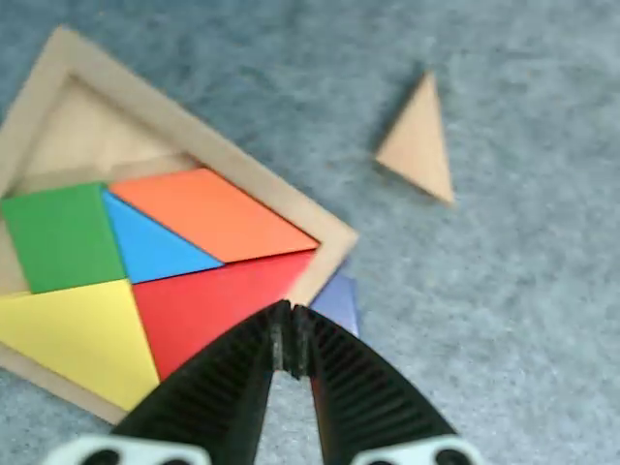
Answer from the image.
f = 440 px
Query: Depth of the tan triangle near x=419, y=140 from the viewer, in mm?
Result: 151 mm
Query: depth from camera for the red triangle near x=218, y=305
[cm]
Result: 16.2 cm
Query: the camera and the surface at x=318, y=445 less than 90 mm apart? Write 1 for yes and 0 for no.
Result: 0
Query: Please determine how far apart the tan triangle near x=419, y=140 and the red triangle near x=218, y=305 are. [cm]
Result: 9.4 cm
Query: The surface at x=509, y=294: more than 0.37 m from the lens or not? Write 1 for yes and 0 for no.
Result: 0
